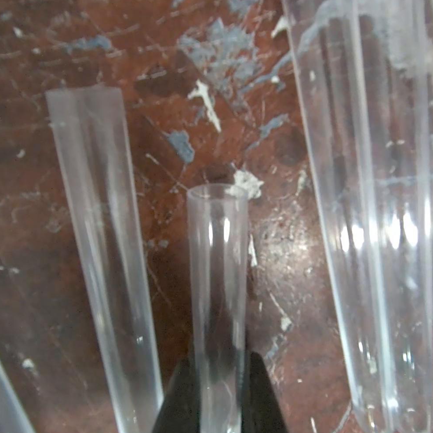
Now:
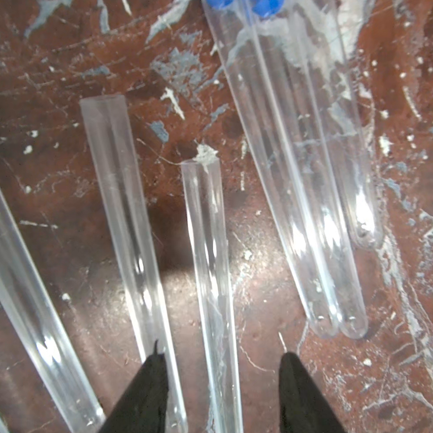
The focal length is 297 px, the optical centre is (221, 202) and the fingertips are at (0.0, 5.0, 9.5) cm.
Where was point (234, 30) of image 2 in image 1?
out of view
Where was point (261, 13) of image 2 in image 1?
out of view
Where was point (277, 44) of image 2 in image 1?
[375, 30]
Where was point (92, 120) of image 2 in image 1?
[65, 123]
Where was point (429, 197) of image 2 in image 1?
out of view
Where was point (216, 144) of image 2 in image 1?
[262, 172]
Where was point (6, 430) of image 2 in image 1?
out of view
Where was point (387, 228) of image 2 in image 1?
out of view
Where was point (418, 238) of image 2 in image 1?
out of view
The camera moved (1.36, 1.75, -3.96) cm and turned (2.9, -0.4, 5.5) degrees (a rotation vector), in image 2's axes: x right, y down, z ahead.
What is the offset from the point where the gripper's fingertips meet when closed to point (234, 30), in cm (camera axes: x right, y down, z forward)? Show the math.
Same point in image 1: out of view, so can't triangulate
Depth ≈ 11.1 cm
Right of the camera ≈ 0.5 cm
Down from the camera ≈ -6.0 cm
Offset = (right, down, depth) − fingertips = (0.5, -6.0, 11.1) − (0.0, 5.0, 9.5) = (0.5, -11.0, 1.6) cm
Between the fingers? no
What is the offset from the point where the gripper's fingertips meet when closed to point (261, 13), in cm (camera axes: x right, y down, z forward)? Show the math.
Same point in image 1: out of view, so can't triangulate
Depth ≈ 10.7 cm
Right of the camera ≈ 1.4 cm
Down from the camera ≈ -6.4 cm
Offset = (right, down, depth) − fingertips = (1.4, -6.4, 10.7) − (0.0, 5.0, 9.5) = (1.4, -11.4, 1.2) cm
Between the fingers? no
